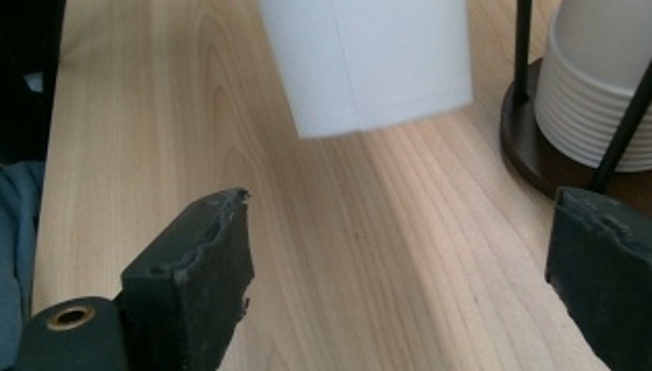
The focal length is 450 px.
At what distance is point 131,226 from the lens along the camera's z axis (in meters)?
0.268

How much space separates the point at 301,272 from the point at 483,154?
0.373 feet

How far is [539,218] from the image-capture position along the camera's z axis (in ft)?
0.681

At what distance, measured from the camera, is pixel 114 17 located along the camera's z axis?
1.314 feet

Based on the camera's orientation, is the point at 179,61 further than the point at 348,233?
Yes

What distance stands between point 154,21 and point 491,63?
10.75 inches

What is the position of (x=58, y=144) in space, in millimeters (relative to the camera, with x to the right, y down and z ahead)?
(-183, -28, 326)

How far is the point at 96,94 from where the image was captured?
34.7 cm

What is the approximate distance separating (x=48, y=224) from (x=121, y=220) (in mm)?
51

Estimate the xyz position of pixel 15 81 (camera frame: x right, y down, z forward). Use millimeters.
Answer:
(-282, -95, 436)

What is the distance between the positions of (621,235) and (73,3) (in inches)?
19.18

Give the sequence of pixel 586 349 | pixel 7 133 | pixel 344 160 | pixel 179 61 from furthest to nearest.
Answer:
pixel 7 133 > pixel 179 61 > pixel 344 160 > pixel 586 349

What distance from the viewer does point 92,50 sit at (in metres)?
0.381

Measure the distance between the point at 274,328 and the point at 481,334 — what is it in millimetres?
94

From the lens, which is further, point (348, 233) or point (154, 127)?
point (154, 127)

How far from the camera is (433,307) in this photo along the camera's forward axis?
198 mm

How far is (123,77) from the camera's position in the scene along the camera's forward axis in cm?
35.1

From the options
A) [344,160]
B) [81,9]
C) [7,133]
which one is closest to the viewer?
[344,160]

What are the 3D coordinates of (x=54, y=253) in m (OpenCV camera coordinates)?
(-0.156, 0.040, 0.272)

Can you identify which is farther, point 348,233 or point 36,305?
point 36,305

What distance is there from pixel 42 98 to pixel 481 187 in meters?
0.361

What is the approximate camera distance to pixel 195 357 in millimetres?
70

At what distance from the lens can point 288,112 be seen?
11.32 inches
